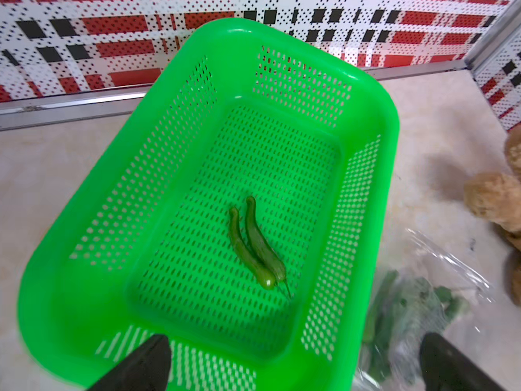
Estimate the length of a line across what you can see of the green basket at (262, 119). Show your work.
Physical size ≈ 26.5 cm
Edge pixels: (89, 174), (372, 279)
Apparent size = √((372 − 89)² + (279 − 174)²) = 302 px
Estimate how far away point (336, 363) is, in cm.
21.9
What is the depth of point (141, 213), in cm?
28.1
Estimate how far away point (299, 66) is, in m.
0.343
